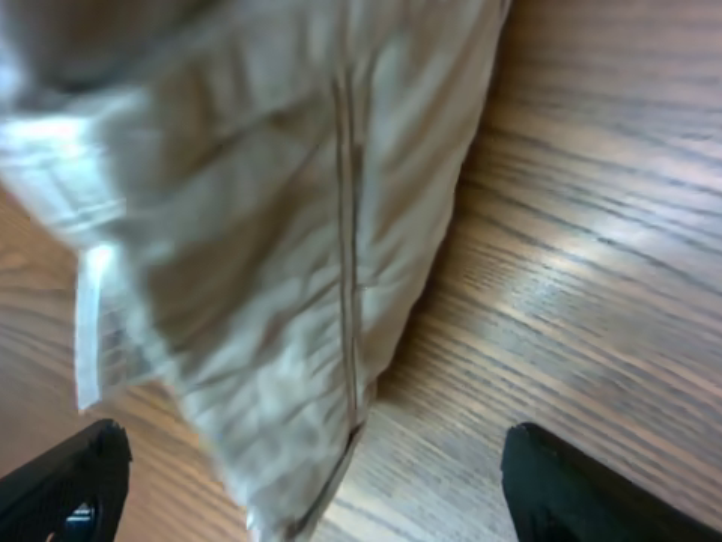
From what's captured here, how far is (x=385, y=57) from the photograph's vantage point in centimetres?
11.8

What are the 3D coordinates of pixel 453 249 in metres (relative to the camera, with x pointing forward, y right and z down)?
(0.193, 0.035, -0.008)

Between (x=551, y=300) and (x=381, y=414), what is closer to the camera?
(x=551, y=300)

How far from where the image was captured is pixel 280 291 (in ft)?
0.421

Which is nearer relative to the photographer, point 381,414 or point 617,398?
point 617,398

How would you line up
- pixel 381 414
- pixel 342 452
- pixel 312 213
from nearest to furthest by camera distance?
pixel 312 213
pixel 342 452
pixel 381 414

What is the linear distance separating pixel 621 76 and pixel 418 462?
0.516ft

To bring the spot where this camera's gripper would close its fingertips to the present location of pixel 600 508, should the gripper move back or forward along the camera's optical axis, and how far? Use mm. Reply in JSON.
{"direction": "back", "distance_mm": 27}

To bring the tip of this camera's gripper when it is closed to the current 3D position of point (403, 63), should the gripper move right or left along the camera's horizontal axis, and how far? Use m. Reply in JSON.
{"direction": "right", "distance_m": 0.020}

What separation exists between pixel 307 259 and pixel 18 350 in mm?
285

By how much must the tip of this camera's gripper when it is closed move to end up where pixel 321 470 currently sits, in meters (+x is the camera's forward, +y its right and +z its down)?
(0.058, -0.003, 0.028)

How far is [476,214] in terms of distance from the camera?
0.190 metres

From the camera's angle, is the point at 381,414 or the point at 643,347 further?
the point at 381,414

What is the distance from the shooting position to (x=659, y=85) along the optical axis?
16.8cm

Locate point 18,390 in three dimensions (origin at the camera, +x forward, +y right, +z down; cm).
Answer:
(30.5, -22.9, 8.0)

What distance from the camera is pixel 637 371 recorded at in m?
0.167

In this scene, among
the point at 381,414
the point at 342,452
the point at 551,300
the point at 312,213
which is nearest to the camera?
the point at 312,213

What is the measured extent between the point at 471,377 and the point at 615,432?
4.9 centimetres

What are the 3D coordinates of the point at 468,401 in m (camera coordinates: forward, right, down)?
(0.188, 0.040, 0.049)

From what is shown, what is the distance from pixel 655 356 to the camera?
0.166 metres

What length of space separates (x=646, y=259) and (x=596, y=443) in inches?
2.49

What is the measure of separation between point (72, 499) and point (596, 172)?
6.92 inches

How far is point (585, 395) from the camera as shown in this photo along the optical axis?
173 millimetres

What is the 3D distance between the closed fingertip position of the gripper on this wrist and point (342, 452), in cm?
6.6

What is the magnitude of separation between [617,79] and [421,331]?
0.112m

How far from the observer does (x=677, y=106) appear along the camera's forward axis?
0.166 m

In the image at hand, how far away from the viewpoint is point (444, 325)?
0.633ft
